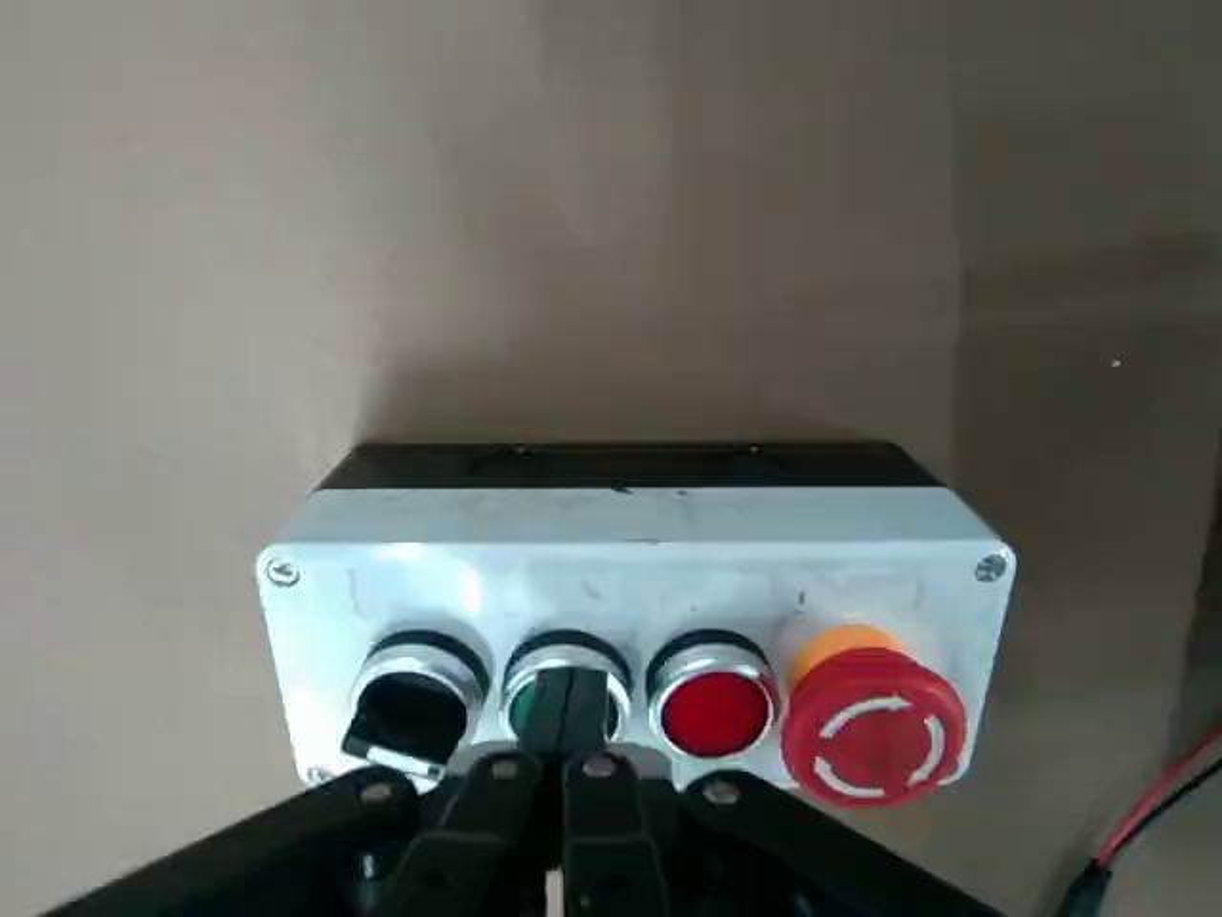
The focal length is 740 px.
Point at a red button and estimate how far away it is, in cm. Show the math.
Pixel: (875, 726)
Edges: (785, 727), (965, 727)
Apparent span = 965 - 785 = 180 px
Actual span ≈ 3.7 cm
Depth = focal length × actual span / apparent span = 740 × 3.7 / 180 = 15.2 cm
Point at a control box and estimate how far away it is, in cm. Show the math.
Pixel: (787, 610)
Edges: (268, 624), (1001, 624)
Apparent span = 1001 - 268 = 733 px
Actual span ≈ 16.8 cm
Depth = focal length × actual span / apparent span = 740 × 16.8 / 733 = 17.0 cm
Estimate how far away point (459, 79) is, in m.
0.184
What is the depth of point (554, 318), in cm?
20.7
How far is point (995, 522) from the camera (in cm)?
23.4
